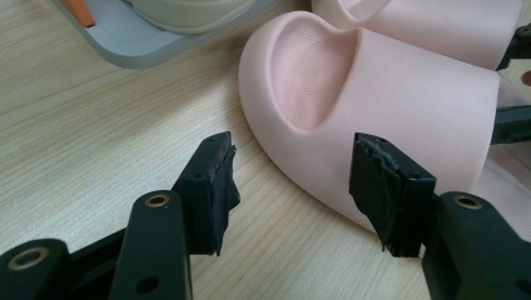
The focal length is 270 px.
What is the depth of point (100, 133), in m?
0.149
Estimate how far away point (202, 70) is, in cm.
18.2
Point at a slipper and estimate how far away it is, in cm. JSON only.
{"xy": [335, 83], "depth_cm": 17.1}
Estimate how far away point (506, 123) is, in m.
0.151
